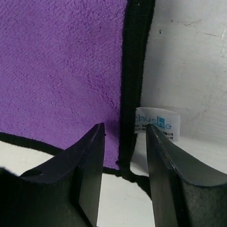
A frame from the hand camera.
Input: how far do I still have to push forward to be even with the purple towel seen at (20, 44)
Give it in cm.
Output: 3.5 centimetres
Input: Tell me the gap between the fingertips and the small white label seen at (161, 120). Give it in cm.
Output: 2.4 centimetres
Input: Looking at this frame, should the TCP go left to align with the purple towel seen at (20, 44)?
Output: yep
